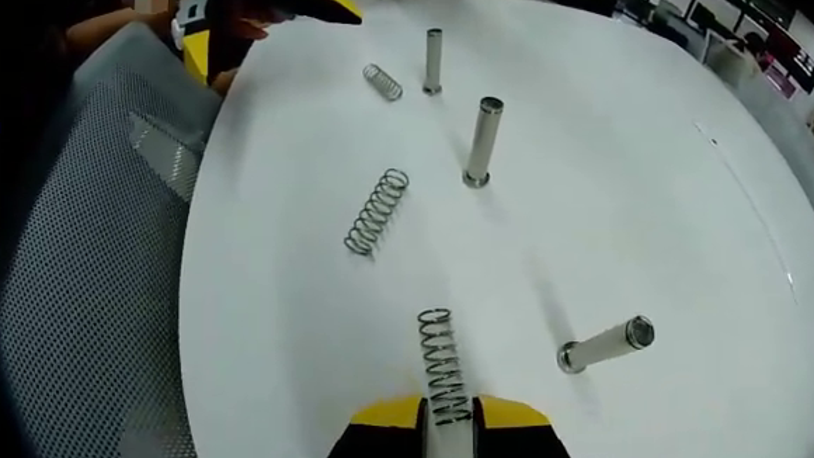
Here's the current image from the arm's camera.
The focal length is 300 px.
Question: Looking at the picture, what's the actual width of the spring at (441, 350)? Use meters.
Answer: Something like 0.015 m.

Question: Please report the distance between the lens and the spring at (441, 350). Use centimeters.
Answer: About 13.1 cm.

